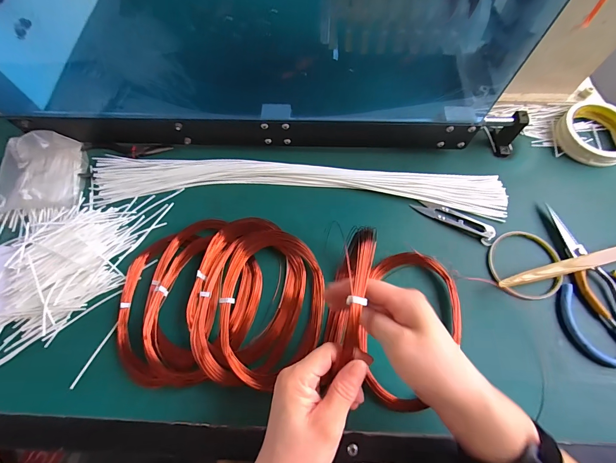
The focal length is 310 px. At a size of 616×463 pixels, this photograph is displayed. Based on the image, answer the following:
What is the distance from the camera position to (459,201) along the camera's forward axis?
404 millimetres

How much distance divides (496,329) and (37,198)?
586mm

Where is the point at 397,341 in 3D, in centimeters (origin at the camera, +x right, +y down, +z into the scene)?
(6.6, 8.0, 22.8)

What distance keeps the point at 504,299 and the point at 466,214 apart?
0.364ft

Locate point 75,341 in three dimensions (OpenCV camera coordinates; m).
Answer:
(-0.260, 0.123, 0.349)

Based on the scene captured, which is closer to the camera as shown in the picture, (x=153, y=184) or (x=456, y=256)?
(x=456, y=256)

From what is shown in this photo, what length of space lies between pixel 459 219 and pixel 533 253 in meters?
0.10

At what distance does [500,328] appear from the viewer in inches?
13.59

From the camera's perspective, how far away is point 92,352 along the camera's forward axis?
0.35 metres

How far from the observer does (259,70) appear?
1.627 ft

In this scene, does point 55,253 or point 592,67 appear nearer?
point 55,253

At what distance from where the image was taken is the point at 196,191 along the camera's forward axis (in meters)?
0.42

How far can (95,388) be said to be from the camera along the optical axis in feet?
1.09

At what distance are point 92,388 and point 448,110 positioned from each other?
1.689 feet

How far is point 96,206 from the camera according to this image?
412mm

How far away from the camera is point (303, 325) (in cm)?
34.6

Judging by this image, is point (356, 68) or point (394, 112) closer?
point (394, 112)

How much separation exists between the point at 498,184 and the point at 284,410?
374mm

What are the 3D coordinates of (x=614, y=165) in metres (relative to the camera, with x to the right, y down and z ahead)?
(0.418, -0.089, 0.426)

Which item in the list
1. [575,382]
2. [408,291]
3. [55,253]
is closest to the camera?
[408,291]

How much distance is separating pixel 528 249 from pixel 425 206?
0.13m

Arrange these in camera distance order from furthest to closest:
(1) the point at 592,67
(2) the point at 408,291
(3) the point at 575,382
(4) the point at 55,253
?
(1) the point at 592,67 → (4) the point at 55,253 → (3) the point at 575,382 → (2) the point at 408,291

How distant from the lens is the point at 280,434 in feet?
0.72
